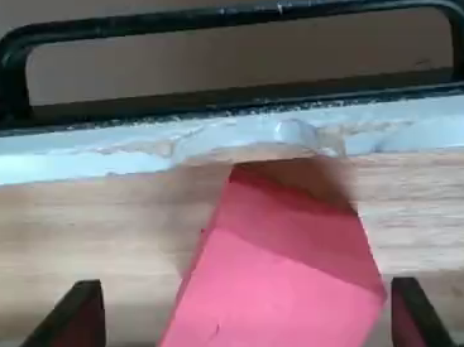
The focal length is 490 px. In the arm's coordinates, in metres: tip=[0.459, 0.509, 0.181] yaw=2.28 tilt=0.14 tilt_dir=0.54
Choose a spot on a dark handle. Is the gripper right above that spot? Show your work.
Dark handle: pixel (12, 51)
Where the gripper would land: (251, 280)
Error right in the picture ≈ -0.081 m
Error up in the picture ≈ 0.070 m
Picture right, in the arm's axes = (cos(yaw), sin(yaw)) = (cos(2.28), sin(2.28)) = (-0.651, 0.759)
Picture up, in the arm's axes = (-sin(yaw), cos(yaw)) = (-0.759, -0.651)
Move = error right · picture right + error up · picture up = -0.081 · (-0.651, 0.759) + 0.070 · (-0.759, -0.651) = (0.000, -0.107) m
New position = tip + move = (0.459, 0.509) + (0.000, -0.107) = (0.459, 0.402) m
Distance to move = √(0.000² + (-0.107)²) = 0.107 m
Lined up (within 0.02 m)? 0.107 ≥ 0.02, so no
